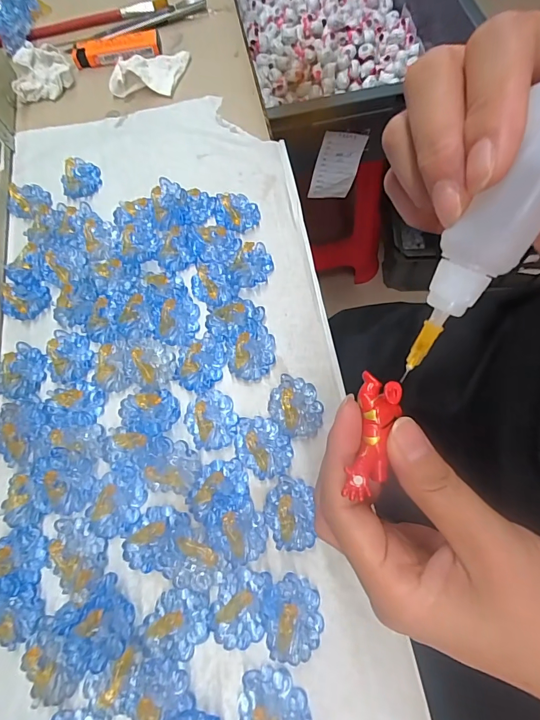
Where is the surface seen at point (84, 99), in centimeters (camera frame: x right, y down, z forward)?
(-17.1, -24.0, 35.9)

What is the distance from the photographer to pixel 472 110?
110mm

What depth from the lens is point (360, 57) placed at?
624 mm

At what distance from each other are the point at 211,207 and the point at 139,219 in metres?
0.055

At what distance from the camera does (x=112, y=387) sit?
24.6 centimetres

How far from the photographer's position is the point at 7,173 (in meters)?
0.313

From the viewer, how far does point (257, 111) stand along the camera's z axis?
1.100 ft

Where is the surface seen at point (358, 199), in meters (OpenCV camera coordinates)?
(0.188, -0.339, 0.825)

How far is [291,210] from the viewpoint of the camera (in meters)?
0.290

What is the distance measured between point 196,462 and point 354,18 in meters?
0.763

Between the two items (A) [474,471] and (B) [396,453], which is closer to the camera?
(B) [396,453]

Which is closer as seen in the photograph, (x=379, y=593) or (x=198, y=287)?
(x=379, y=593)

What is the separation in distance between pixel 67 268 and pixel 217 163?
14.2 cm

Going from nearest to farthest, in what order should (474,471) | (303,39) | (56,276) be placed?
(474,471) < (56,276) < (303,39)

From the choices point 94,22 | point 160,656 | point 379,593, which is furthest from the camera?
point 94,22

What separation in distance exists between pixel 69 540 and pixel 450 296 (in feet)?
0.747

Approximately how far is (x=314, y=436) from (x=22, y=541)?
0.174 m

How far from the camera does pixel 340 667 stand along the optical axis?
19.0 cm

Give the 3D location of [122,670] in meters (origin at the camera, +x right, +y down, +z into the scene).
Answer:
(-0.072, 0.152, 0.191)

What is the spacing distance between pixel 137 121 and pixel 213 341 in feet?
0.731

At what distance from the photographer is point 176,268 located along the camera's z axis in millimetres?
277

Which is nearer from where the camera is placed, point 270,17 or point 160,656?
point 160,656

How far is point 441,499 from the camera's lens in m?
0.136
